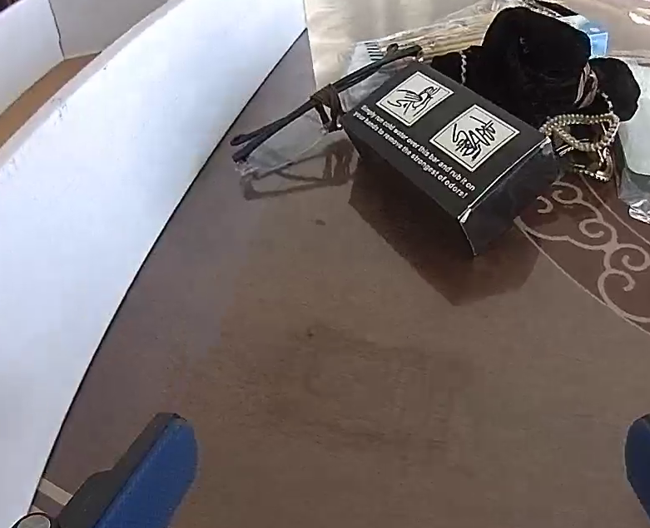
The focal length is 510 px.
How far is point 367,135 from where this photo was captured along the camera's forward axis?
0.244 m

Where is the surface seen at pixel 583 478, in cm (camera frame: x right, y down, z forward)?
(9.2, 8.0, 15.7)

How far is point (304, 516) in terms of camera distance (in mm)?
168

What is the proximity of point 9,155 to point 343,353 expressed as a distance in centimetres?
15.7

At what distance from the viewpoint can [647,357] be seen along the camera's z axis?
0.600 feet

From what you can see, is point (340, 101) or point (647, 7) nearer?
point (340, 101)

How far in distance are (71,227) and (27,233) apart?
26 millimetres

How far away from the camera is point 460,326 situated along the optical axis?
0.211 m

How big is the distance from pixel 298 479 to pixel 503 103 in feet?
0.687

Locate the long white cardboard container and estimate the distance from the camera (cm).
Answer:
[3,210], 16.0 cm

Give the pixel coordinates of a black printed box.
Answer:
(449, 156)

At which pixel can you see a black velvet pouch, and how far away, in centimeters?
(541, 48), 22.5 centimeters

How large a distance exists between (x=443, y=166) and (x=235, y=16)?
181mm

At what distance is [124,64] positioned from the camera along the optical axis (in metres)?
0.213

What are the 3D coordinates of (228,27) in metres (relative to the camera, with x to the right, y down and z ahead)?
(-0.065, -0.147, 0.292)

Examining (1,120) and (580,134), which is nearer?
(580,134)

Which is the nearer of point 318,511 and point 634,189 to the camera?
point 318,511

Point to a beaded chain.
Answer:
(587,135)

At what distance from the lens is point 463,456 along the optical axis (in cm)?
17.3

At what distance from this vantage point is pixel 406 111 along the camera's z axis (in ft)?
0.789

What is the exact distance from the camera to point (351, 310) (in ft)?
0.743
